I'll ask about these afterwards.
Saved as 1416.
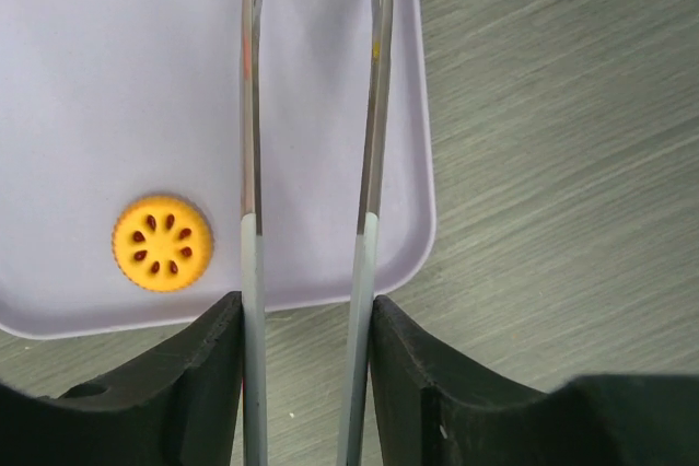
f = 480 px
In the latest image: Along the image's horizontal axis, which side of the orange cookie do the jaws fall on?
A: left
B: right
B
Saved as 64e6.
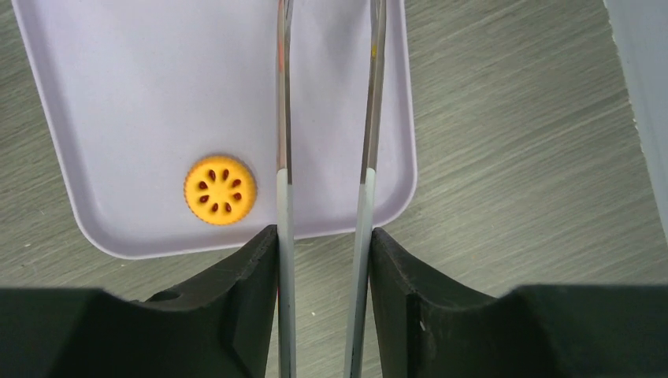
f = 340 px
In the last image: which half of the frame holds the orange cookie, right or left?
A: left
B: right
A
